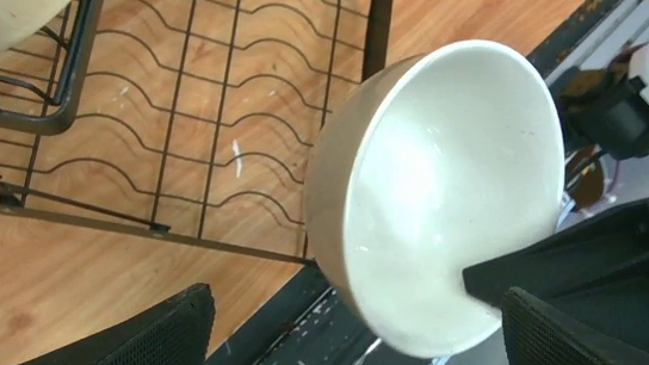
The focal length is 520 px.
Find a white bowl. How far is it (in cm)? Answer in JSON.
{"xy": [434, 178], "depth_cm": 23.2}
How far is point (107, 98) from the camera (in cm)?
41.9
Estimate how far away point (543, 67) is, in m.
0.618
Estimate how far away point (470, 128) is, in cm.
21.9
